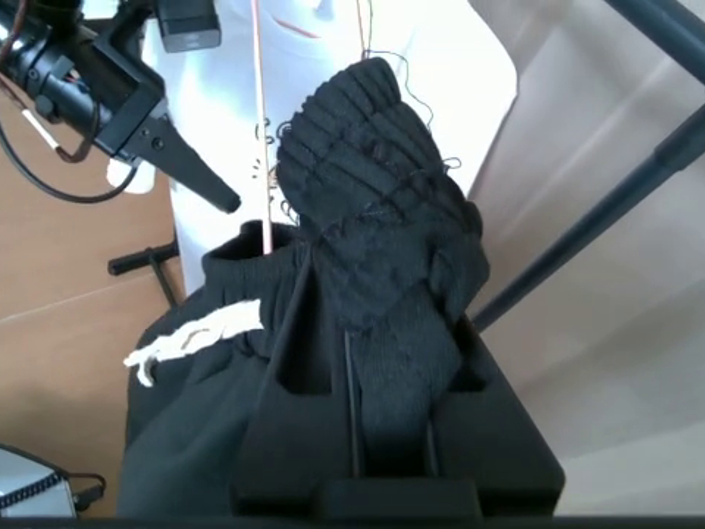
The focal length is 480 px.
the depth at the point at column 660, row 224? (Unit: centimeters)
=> 53.6 centimeters.
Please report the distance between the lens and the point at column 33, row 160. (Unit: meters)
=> 1.418 meters.
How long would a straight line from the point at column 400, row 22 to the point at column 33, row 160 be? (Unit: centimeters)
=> 137.7 centimeters.
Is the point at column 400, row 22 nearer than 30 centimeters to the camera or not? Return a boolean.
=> False
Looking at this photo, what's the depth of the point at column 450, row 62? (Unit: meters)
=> 0.558 meters.
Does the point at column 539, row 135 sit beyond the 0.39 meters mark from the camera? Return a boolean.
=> True
